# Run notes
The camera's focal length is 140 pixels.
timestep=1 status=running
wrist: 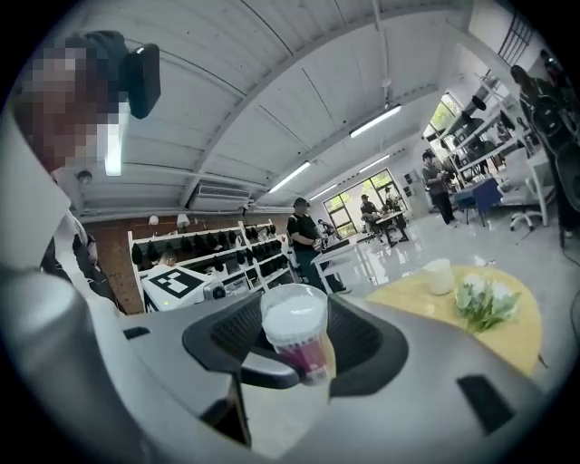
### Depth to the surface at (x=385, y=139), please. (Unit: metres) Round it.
Looks like 3.2m.

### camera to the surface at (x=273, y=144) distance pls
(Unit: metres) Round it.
Roughly 2.3m from the viewpoint.

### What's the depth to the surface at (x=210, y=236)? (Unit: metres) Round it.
It's about 2.1m away.

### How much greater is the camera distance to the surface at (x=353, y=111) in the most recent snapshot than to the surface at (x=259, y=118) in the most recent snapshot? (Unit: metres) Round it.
About 0.4m.

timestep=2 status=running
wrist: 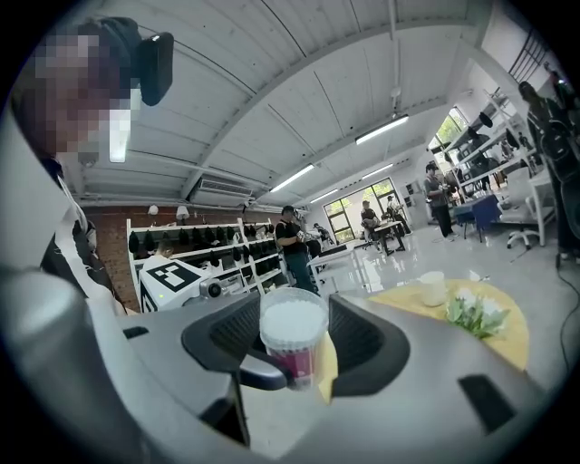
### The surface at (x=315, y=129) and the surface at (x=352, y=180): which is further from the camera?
The surface at (x=352, y=180) sits farther back.

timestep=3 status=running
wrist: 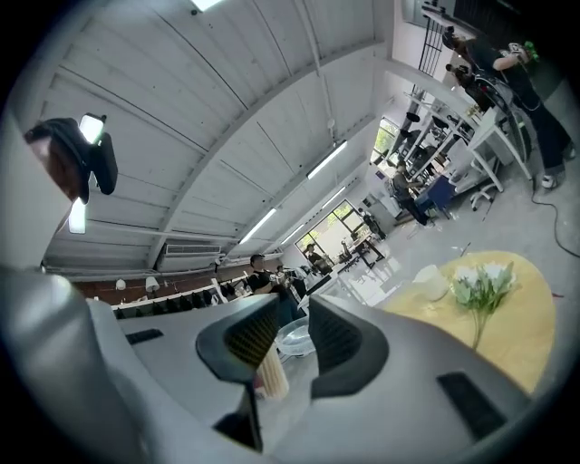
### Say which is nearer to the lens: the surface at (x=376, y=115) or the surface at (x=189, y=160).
Closer: the surface at (x=189, y=160)

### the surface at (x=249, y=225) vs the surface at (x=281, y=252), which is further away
That's the surface at (x=281, y=252).

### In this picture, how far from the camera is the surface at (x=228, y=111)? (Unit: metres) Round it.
The surface at (x=228, y=111) sits about 1.2m away.

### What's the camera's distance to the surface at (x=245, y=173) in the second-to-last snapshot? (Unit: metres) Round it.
Depth: 2.8m.

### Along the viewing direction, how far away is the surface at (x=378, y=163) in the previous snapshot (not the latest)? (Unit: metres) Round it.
It's roughly 3.8m from the lens.

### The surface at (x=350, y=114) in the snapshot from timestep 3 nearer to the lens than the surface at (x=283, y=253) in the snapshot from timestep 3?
Yes

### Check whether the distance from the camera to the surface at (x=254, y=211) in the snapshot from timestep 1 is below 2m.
No

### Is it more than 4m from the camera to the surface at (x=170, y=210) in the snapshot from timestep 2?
No

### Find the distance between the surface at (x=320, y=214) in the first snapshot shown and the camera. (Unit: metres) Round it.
5.0m or so.

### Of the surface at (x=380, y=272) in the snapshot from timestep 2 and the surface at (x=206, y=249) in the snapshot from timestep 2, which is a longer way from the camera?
The farther one is the surface at (x=380, y=272) in the snapshot from timestep 2.

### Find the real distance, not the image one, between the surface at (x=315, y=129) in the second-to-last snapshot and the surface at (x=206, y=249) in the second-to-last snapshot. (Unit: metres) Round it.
~2.8m

